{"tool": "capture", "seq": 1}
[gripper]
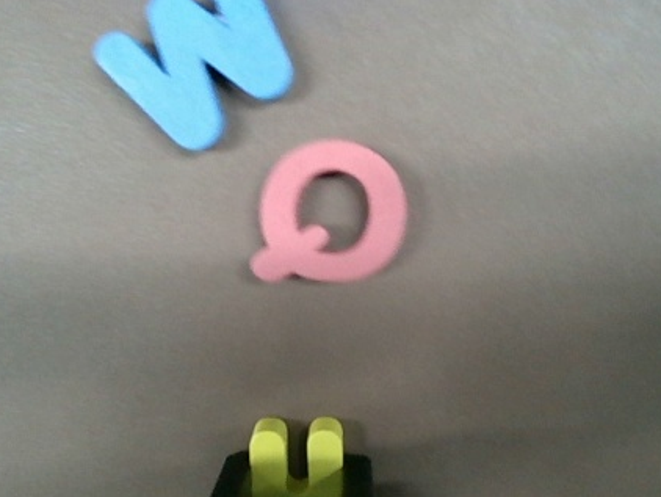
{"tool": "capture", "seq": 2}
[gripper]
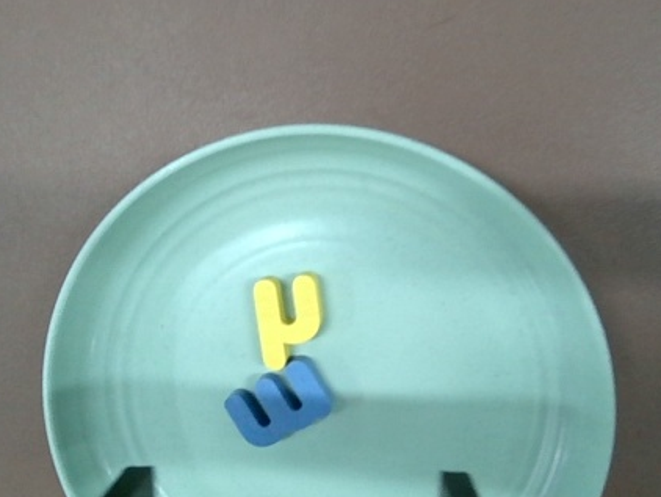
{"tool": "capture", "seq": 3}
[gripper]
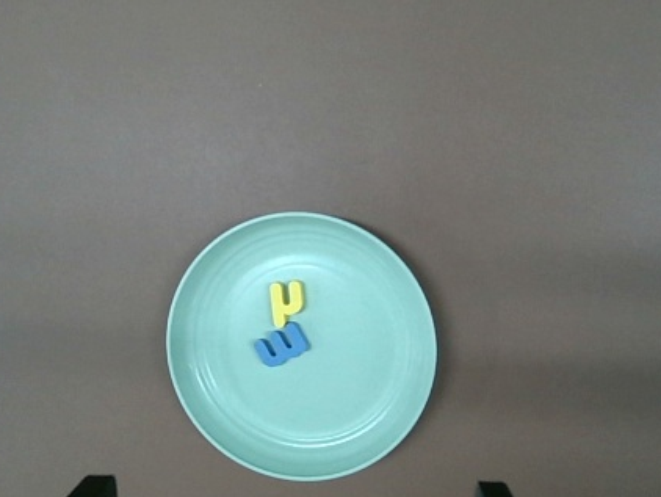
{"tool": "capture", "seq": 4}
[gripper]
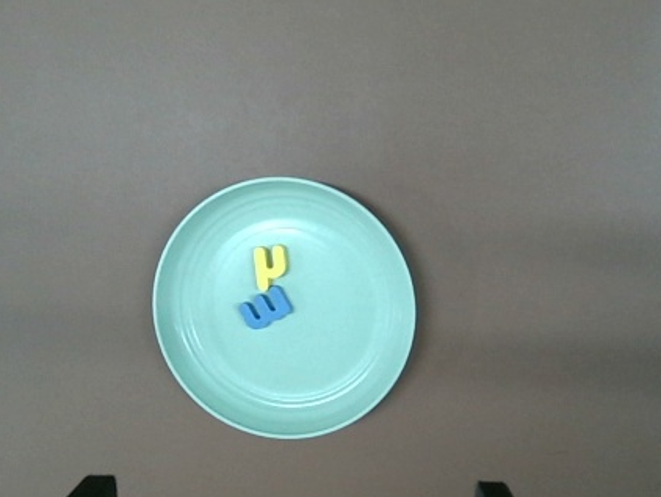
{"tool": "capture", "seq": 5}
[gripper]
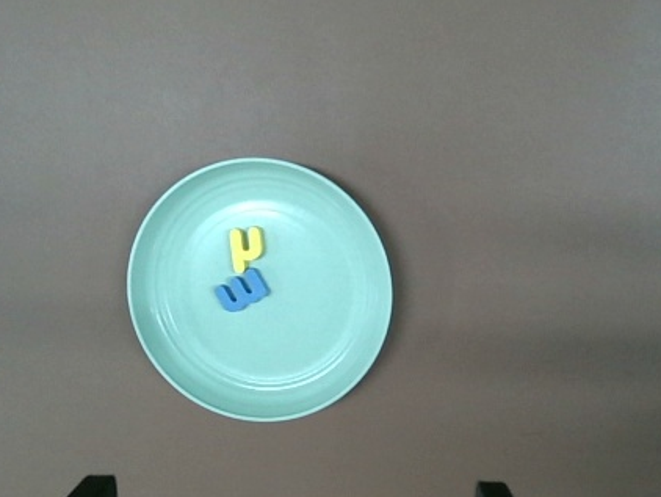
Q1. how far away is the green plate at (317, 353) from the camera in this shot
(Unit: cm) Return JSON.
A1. {"value_cm": 47.1}

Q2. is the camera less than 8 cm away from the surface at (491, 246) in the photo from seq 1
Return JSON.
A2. {"value": false}

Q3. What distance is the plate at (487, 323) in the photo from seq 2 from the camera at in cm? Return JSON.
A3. {"value_cm": 21.7}

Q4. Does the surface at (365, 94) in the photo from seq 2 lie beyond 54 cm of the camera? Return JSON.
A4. {"value": false}

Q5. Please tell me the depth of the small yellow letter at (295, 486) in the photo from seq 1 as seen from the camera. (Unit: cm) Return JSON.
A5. {"value_cm": 14.5}

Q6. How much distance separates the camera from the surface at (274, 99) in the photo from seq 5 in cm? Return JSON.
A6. {"value_cm": 45.6}

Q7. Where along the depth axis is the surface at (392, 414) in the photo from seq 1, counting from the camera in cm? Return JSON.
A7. {"value_cm": 14.9}

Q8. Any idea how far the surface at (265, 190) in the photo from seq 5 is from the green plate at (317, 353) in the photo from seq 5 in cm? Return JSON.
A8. {"value_cm": 13.1}

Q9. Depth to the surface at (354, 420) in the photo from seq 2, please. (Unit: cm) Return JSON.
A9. {"value_cm": 22.8}

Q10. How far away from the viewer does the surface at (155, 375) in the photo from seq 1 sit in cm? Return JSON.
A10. {"value_cm": 14.9}

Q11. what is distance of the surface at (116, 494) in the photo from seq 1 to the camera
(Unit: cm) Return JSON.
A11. {"value_cm": 15.4}

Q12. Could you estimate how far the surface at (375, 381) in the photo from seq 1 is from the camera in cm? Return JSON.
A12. {"value_cm": 14.8}

